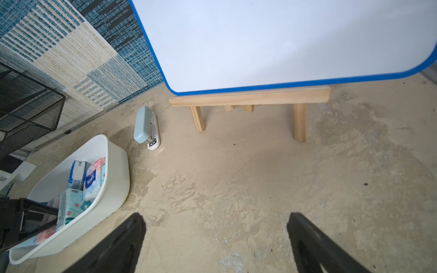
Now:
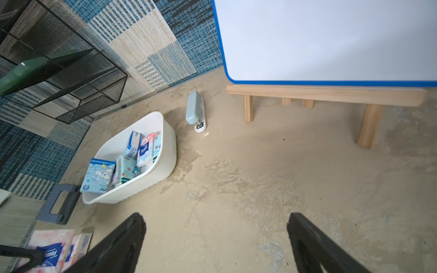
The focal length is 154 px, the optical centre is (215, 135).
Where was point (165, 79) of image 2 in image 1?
[114, 96]
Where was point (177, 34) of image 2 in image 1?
[117, 48]
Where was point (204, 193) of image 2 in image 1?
[162, 217]
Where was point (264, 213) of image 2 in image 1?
[222, 224]
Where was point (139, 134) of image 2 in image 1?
[84, 162]
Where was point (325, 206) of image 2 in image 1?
[275, 204]
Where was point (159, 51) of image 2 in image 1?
[100, 67]
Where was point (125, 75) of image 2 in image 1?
[62, 97]
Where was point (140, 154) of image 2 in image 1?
[86, 186]
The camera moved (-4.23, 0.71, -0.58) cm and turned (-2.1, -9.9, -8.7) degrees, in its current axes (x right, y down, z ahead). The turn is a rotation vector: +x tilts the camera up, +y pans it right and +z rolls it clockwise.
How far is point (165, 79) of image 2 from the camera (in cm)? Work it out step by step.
Match in image 1: (114, 96)
Lens distortion: small, but non-square pixels can throw off triangulation
Estimated depth ~ 57.3 cm
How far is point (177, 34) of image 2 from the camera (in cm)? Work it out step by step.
Match in image 1: (117, 48)
Lens distortion: small, but non-square pixels can throw off triangulation
Estimated depth ~ 44.7 cm
